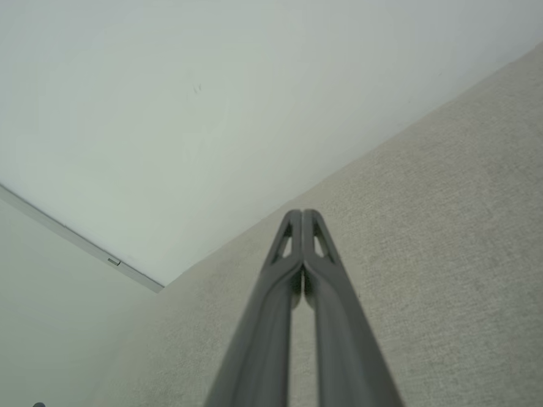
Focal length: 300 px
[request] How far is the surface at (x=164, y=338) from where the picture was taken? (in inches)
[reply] I'd estimate 20.4 in.
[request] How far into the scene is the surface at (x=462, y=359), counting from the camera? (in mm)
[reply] Maybe 173 mm.
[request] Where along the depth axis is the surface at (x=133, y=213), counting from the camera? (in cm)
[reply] Approximately 87.0 cm.
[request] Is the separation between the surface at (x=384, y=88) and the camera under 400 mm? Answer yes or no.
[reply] no
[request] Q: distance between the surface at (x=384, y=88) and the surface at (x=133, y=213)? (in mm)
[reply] I get 718 mm.
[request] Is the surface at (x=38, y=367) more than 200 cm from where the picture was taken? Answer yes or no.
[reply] no
